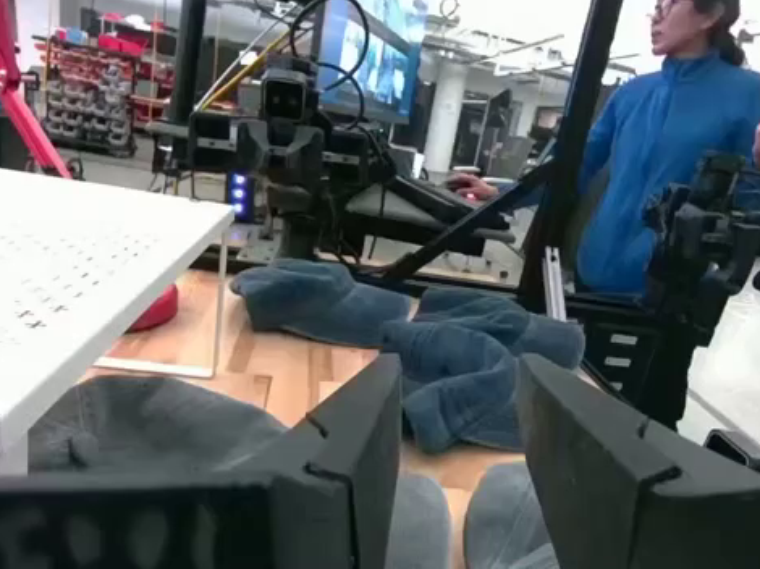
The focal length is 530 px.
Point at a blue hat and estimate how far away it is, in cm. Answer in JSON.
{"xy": [306, 301], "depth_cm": 52.8}
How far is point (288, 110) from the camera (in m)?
0.53
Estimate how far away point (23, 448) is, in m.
0.14
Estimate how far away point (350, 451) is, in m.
0.07
